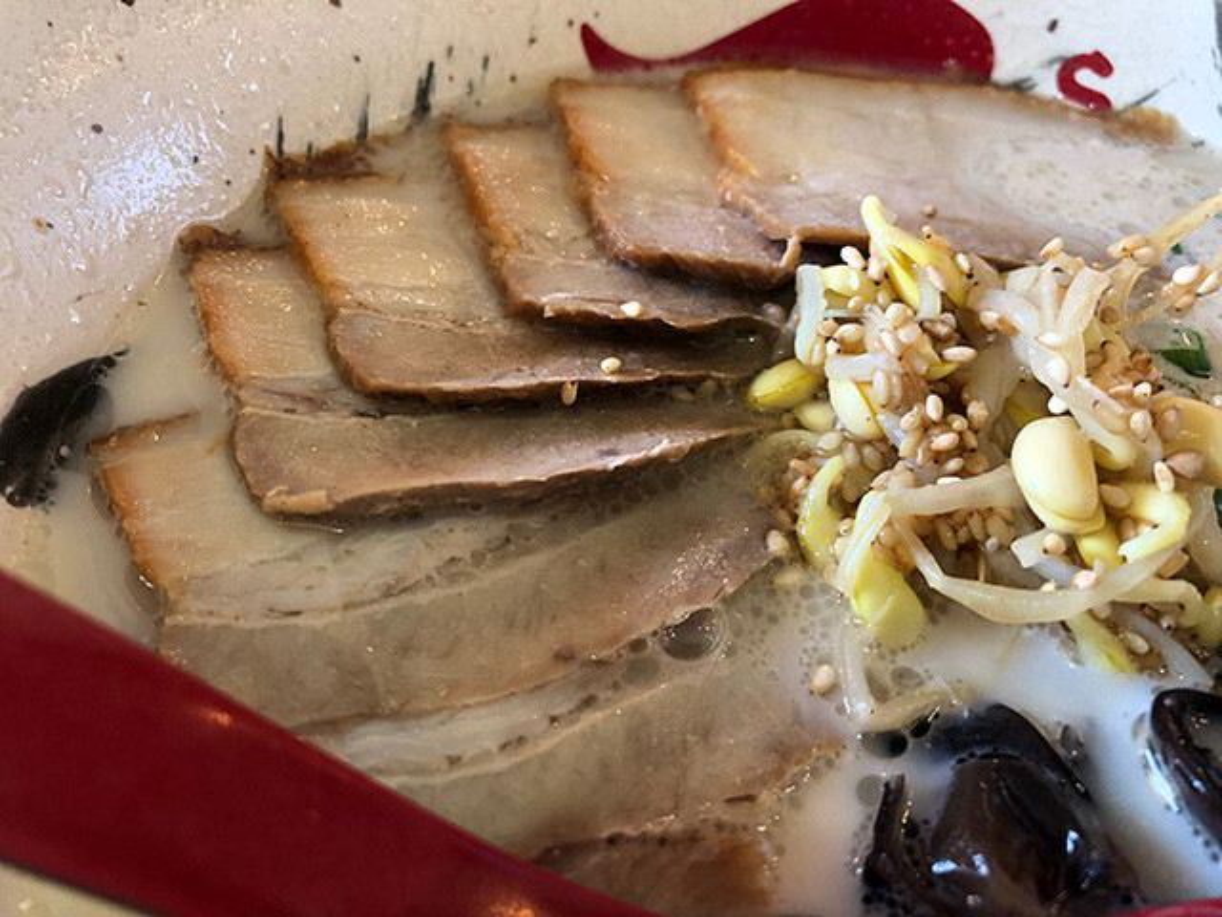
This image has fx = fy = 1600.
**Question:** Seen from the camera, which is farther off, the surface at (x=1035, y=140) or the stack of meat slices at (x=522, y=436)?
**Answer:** surface at (x=1035, y=140)

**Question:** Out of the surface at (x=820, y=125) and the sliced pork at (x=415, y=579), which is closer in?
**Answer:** sliced pork at (x=415, y=579)

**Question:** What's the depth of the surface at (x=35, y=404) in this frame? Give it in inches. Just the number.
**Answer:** 7.9

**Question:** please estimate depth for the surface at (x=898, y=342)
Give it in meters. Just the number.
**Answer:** 0.194

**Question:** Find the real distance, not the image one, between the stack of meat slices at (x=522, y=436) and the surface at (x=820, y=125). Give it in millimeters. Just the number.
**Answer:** 78

